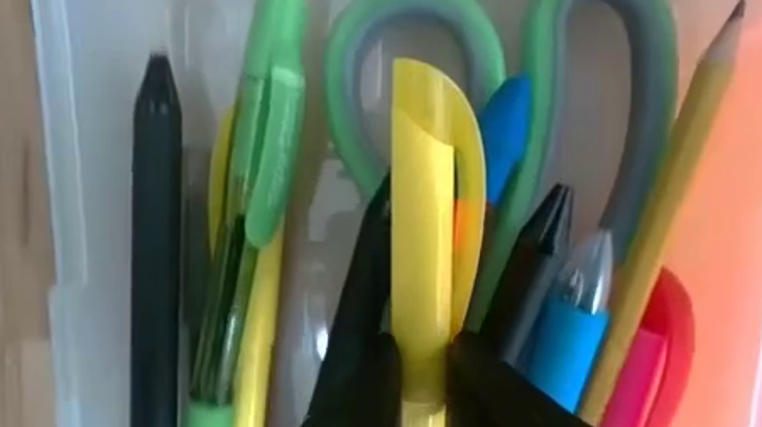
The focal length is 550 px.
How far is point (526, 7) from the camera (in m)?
0.12
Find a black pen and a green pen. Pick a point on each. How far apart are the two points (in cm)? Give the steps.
Black pen: at (157, 110), depth ≈ 11.0 cm
Green pen: at (266, 134), depth ≈ 10.5 cm
Difference in the image plane ≈ 2.4 cm
Depth difference = 11.0 − 10.5 = 0.5 cm
Distance = √(difference in the image plane² + depth difference²) = √(2.4² + 0.5²) = 2.5 cm
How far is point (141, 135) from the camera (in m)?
0.11
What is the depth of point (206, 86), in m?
0.12
